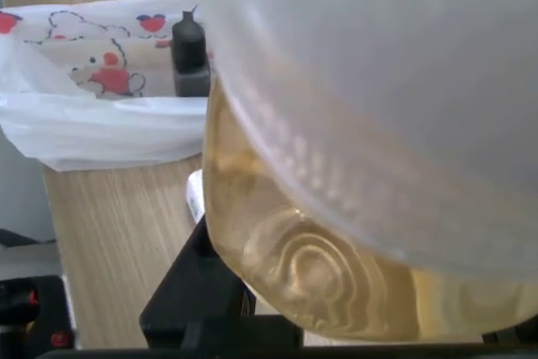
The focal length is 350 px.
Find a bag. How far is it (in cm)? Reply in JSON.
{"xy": [85, 109], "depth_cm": 32.0}
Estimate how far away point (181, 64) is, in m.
0.35
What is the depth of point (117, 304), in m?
0.31
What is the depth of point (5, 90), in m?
0.32
